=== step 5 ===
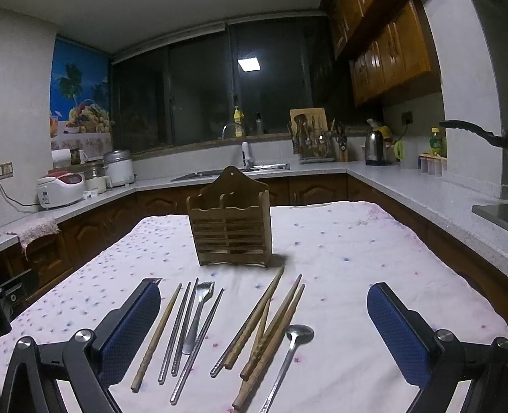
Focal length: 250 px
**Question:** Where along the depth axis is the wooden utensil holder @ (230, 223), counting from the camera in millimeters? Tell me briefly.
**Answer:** Somewhere near 435 mm.

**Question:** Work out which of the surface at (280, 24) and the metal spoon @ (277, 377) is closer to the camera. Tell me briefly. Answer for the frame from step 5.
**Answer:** Going with the metal spoon @ (277, 377).

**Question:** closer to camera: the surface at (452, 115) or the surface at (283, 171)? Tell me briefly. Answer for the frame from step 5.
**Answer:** The closer one is the surface at (452, 115).

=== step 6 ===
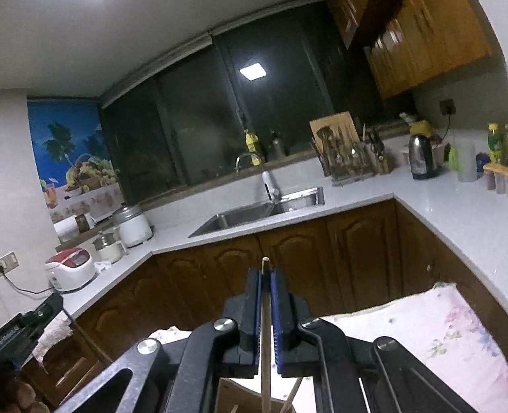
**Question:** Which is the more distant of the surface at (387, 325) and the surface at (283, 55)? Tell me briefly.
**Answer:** The more distant is the surface at (283, 55).

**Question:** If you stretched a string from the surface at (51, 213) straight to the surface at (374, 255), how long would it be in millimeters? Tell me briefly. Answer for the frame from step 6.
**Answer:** That's roughly 2061 mm.

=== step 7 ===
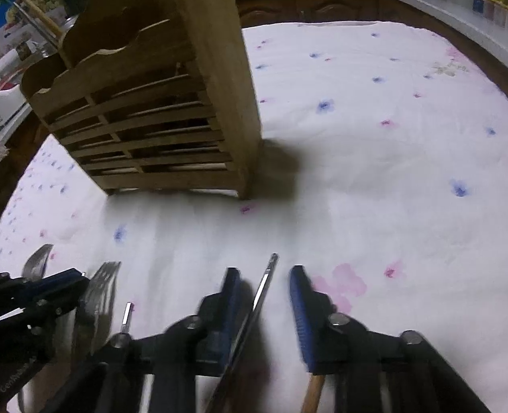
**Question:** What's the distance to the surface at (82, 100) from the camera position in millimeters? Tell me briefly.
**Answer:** Depth: 108 mm.

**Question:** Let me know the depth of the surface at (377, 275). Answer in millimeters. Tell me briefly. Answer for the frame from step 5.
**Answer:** Depth: 347 mm.

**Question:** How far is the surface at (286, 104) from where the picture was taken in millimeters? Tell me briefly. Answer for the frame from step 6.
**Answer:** It's 1639 mm away.

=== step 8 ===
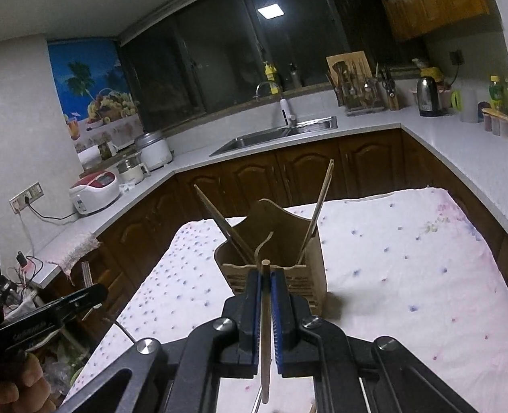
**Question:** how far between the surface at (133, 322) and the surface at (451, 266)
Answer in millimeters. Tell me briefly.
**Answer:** It comes to 631 mm.

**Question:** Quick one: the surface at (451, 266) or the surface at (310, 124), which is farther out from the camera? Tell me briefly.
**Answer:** The surface at (310, 124) is more distant.

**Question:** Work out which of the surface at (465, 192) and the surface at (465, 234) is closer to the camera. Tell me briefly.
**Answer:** Closer: the surface at (465, 234)

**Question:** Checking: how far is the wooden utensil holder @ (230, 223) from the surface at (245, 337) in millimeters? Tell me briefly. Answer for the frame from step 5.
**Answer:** Looks like 214 mm.

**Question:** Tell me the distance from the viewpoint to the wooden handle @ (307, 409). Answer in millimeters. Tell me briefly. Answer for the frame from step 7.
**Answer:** I'd estimate 81 mm.

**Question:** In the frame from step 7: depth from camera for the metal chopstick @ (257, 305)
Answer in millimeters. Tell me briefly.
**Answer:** I'd estimate 117 mm.

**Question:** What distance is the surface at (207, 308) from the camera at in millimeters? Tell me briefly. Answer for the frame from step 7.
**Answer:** About 86 mm from the camera.

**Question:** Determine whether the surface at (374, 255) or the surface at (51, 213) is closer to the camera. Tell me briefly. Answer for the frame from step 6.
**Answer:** That would be the surface at (374, 255).

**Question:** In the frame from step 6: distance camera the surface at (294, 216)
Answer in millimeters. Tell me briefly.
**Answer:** 1157 mm, roughly.

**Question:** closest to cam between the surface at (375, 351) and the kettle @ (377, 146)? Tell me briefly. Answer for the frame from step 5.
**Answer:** The surface at (375, 351) is closer to the camera.

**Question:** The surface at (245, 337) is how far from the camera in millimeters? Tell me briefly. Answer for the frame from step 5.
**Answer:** About 263 mm.

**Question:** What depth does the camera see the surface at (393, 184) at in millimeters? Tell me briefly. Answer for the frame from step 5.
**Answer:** 777 mm.

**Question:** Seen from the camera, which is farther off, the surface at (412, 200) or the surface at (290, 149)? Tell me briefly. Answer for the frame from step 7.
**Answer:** I'd go with the surface at (290, 149).

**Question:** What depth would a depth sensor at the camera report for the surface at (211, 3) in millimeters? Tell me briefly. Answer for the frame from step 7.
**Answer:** Around 84 mm.

